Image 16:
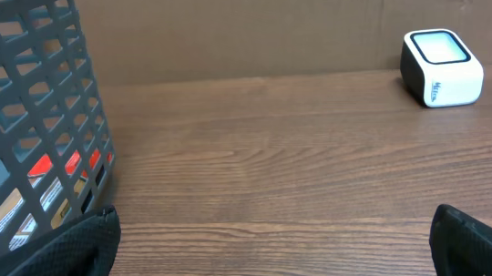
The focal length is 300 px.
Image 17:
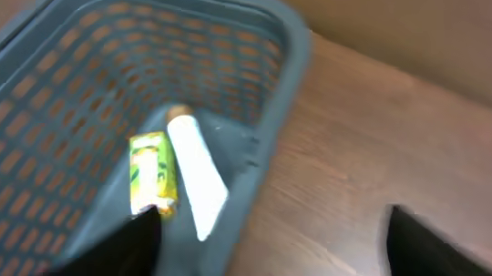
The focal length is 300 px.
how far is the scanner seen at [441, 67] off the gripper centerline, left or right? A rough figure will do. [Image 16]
right: 258 millimeters
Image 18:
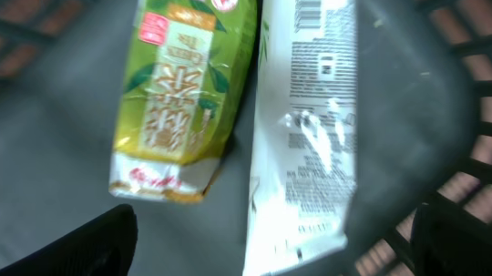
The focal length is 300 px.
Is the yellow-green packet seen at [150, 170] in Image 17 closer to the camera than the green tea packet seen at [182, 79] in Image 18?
no
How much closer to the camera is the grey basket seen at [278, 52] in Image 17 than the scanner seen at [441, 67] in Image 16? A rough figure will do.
123 millimeters
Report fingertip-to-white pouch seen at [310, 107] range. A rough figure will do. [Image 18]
about 80 millimeters
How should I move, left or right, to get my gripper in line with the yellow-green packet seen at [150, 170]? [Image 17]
left
